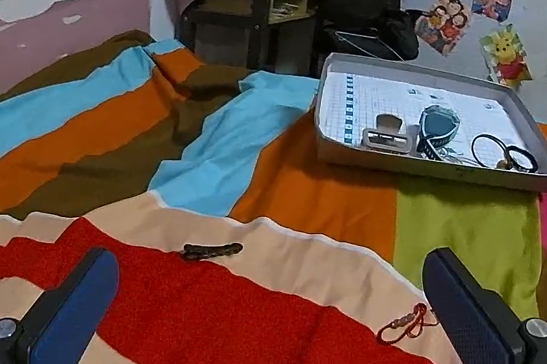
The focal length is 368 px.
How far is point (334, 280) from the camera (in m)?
0.312
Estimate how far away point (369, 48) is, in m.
1.682
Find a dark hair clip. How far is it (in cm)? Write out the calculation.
Position in the image: (212, 250)
Opposite edges: (176, 253), (241, 252)
Span in the image = √((241 - 176)² + (253 - 252)²) = 65 px
Physical span ≈ 6.1 cm
Depth = focal length × physical span / span in the image = 368 × 6.1 / 65 = 34.5 cm
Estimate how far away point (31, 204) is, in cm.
44.3
